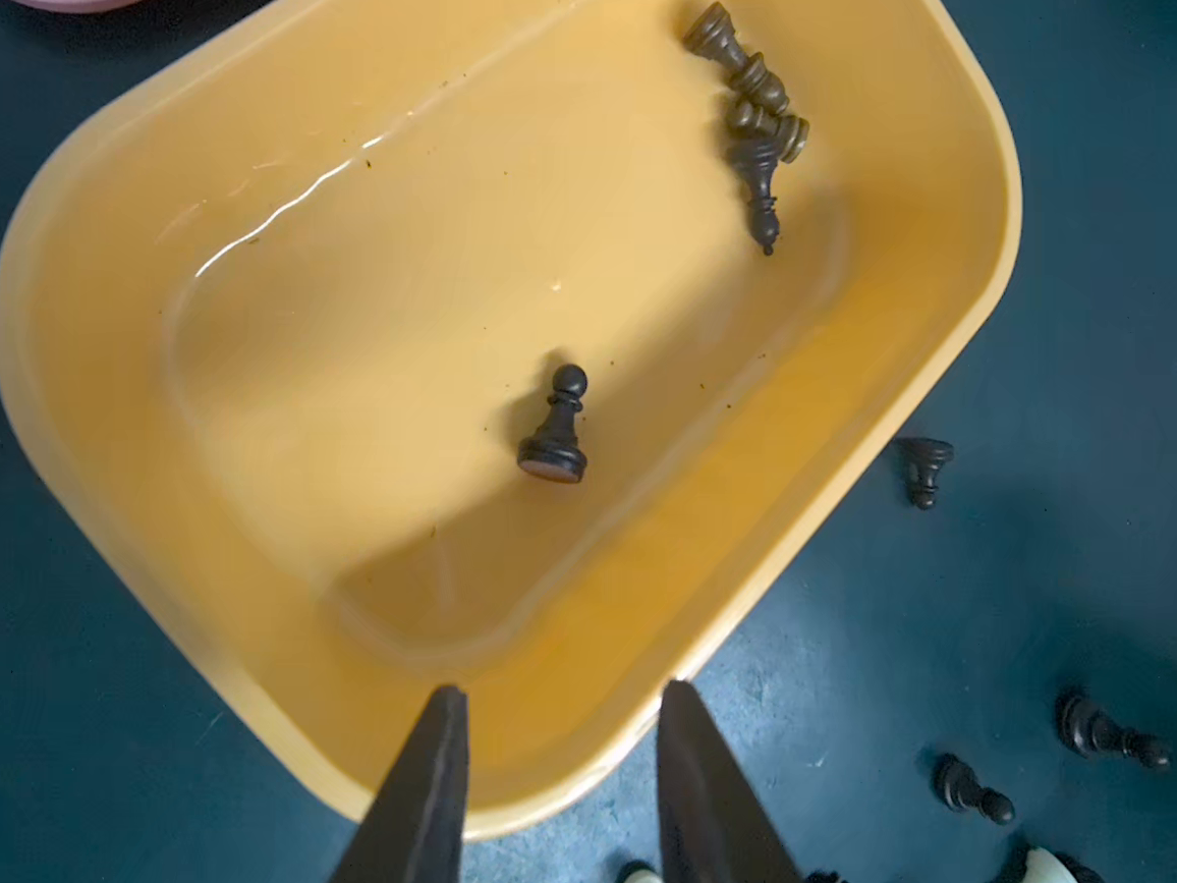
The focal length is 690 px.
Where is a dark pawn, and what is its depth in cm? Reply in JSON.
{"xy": [552, 457], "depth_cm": 20.5}
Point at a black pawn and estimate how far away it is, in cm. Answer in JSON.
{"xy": [959, 788], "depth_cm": 24.0}
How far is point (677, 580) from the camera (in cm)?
17.5
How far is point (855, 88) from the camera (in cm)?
22.5
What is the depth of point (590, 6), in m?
0.233
